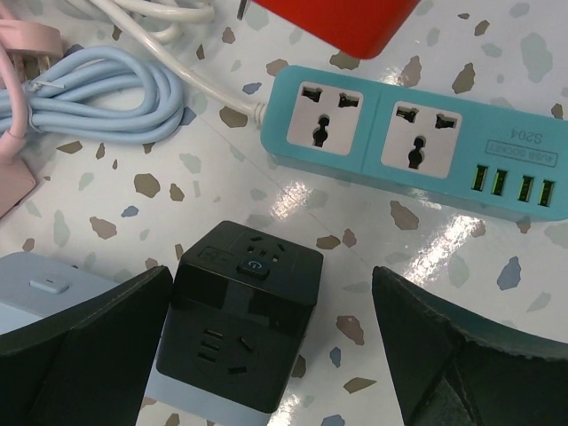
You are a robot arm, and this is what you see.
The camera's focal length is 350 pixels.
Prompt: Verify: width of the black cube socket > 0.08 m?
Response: Nope.

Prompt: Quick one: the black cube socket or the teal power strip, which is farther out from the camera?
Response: The teal power strip.

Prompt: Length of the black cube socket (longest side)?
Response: Approximately 0.079 m.

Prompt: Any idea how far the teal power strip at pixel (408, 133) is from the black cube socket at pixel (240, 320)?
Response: Approximately 0.120 m.

